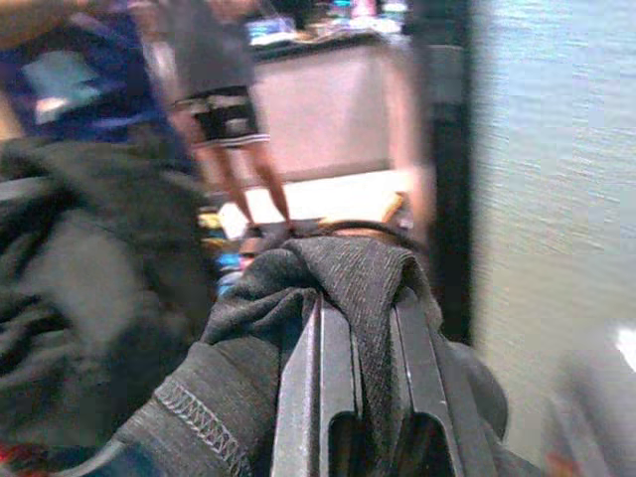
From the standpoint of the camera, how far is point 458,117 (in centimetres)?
26.8

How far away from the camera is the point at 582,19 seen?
0.773 ft

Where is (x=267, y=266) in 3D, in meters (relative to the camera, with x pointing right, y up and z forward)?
(-0.014, -0.009, 0.111)

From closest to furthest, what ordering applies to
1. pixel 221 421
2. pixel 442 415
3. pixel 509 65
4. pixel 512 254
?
pixel 442 415, pixel 221 421, pixel 509 65, pixel 512 254

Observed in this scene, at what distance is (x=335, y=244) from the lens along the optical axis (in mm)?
104

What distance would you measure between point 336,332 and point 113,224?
333 mm

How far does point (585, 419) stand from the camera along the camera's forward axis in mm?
205

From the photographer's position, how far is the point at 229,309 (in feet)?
0.36

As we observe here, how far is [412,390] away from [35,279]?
389 millimetres

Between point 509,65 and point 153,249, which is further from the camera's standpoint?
point 153,249

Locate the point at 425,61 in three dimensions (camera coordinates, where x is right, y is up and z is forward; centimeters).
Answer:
(7.2, 11.4, 26.7)

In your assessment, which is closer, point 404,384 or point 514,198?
point 404,384

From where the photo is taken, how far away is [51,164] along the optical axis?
354 mm

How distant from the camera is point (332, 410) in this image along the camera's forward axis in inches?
2.56

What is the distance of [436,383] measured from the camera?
0.227ft

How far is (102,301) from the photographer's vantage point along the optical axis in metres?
0.33

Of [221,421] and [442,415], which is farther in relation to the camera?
[221,421]

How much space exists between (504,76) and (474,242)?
124 mm

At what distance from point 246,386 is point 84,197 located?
1.067 feet

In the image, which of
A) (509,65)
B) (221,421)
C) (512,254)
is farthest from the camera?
(512,254)

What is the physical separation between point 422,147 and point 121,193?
27.0 cm

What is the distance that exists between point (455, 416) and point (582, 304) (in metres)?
0.34

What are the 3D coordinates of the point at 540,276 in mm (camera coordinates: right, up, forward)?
(182, -36, 325)
